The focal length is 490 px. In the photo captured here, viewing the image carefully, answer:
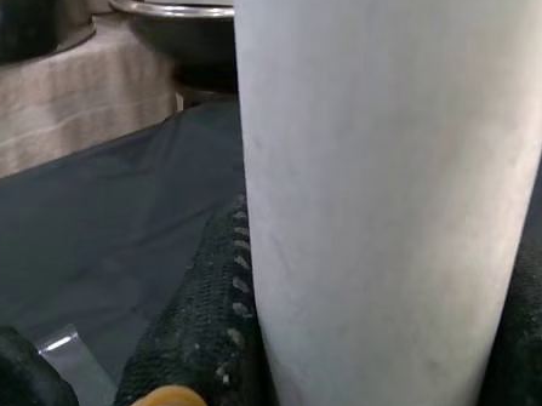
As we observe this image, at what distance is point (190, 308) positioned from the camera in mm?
64

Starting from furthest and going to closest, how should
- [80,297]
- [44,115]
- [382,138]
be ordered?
[44,115], [80,297], [382,138]

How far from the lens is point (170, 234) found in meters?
0.388

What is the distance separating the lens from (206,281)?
0.221 ft

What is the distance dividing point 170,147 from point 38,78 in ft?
0.827

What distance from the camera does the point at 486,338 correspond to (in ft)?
0.202

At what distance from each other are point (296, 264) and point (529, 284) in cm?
3.2

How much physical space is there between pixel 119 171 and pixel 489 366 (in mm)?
449

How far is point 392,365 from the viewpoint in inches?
2.28

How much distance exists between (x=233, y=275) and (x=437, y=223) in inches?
1.15

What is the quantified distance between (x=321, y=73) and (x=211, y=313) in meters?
0.032

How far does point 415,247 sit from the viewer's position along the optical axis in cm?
5.1

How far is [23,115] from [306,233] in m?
0.673

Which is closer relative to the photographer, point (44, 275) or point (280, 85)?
point (280, 85)

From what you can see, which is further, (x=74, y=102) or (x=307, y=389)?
(x=74, y=102)

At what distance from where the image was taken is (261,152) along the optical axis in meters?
0.057

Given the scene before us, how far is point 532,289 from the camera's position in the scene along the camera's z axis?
6.1 centimetres

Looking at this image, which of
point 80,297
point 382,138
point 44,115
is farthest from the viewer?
point 44,115

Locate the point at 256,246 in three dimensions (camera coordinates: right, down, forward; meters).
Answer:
(-0.002, 0.005, 0.062)

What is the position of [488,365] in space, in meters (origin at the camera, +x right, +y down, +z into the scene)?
(0.029, 0.022, 0.065)

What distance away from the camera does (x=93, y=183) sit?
46.2 cm

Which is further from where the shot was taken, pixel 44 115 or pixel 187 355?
pixel 44 115

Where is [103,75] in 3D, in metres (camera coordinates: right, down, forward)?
(-0.231, -0.177, 0.692)
